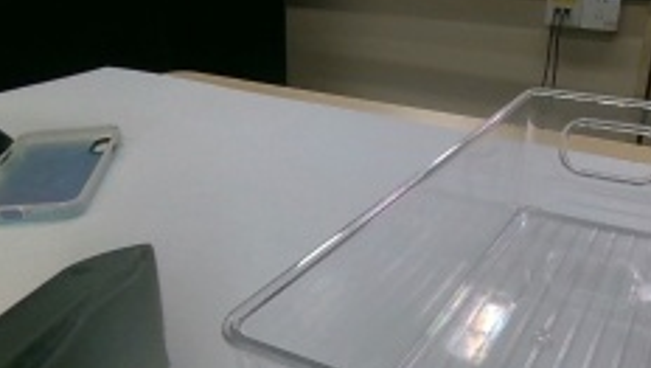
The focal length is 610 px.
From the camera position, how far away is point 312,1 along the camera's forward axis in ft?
5.968

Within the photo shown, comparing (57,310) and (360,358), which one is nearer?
(57,310)

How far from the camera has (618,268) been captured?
289 mm

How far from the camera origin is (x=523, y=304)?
26.9cm

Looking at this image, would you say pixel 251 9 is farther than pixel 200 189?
Yes

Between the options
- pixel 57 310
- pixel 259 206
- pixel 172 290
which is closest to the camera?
pixel 57 310

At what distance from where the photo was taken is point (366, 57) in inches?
70.24

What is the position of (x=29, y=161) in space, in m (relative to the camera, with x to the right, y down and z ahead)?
(-0.209, -0.015, 0.467)

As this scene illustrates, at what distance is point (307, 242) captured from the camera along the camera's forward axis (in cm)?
33.7

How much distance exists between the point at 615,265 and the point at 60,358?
28.6 cm

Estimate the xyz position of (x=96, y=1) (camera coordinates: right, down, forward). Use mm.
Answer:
(-394, -317, 1145)

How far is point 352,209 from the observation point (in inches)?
14.67

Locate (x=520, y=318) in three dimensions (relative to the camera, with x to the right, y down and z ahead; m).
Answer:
(0.086, 0.060, 0.259)

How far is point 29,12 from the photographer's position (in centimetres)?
105.3

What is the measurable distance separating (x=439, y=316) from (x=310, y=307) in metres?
0.105

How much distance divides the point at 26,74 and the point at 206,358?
95.9 centimetres

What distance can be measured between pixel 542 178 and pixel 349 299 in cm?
19.7

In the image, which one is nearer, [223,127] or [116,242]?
[116,242]

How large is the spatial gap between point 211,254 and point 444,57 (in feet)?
4.666

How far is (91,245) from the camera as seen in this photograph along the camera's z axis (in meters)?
0.350

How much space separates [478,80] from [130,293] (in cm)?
162.0

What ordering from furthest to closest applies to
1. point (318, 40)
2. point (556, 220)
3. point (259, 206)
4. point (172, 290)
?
point (318, 40), point (259, 206), point (556, 220), point (172, 290)

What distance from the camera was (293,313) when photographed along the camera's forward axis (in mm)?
164
